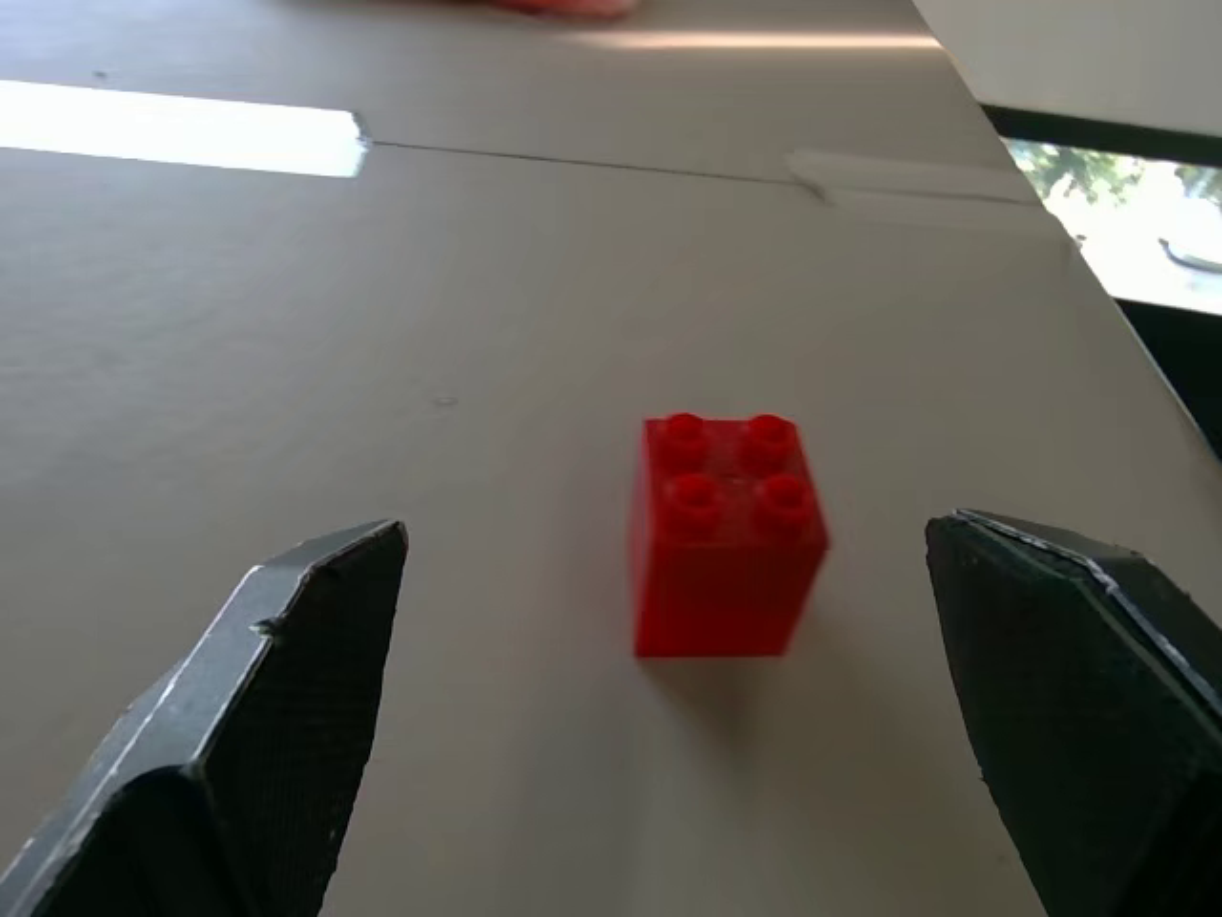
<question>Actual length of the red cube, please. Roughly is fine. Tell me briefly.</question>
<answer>The true length of the red cube, not its pixel size, is 5 cm.</answer>
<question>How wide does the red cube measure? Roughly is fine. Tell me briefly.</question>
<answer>The breadth of the red cube is about 3 cm.</answer>
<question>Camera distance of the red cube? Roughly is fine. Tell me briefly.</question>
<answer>From the lens, the red cube is about 13 cm away.</answer>
